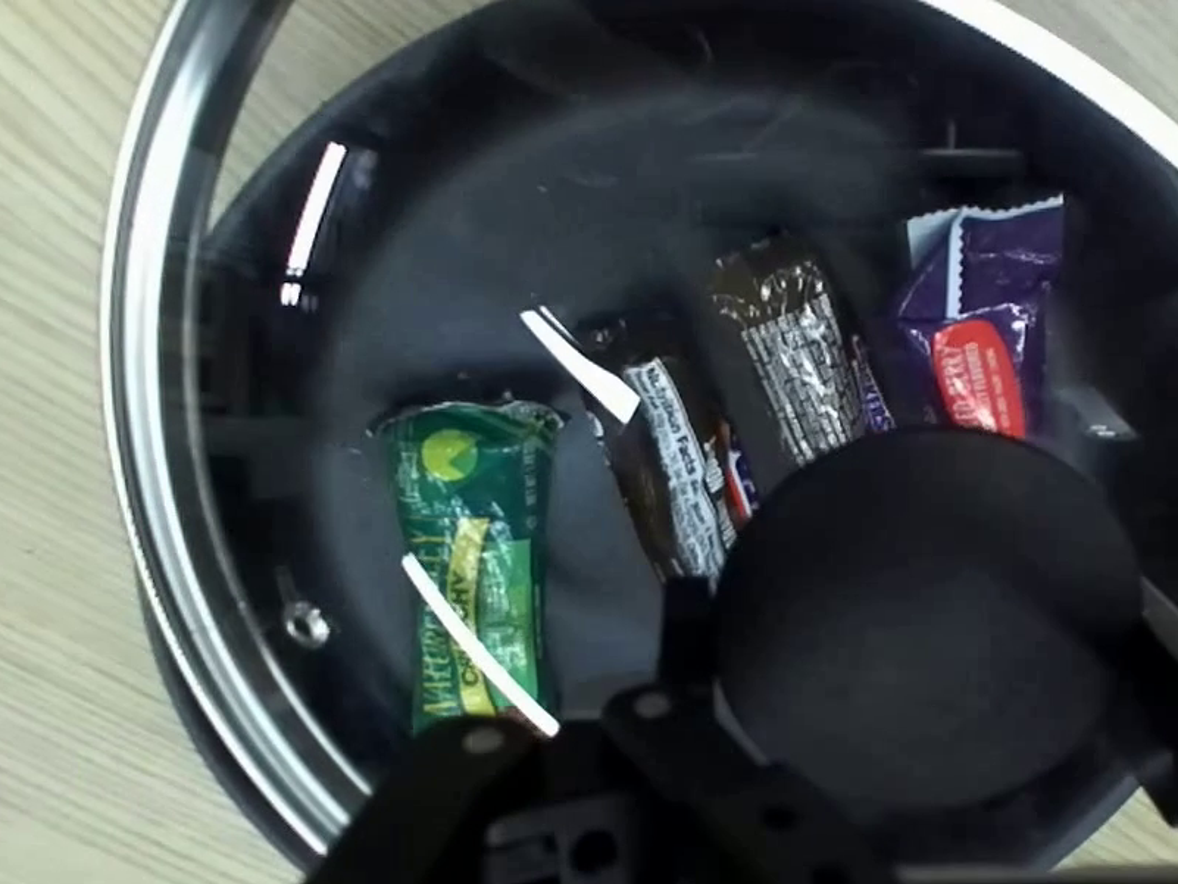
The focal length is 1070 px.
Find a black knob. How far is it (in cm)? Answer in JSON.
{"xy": [925, 617], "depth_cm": 14.6}
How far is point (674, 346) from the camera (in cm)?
30.1
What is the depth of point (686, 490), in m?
0.291
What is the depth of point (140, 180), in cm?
19.4
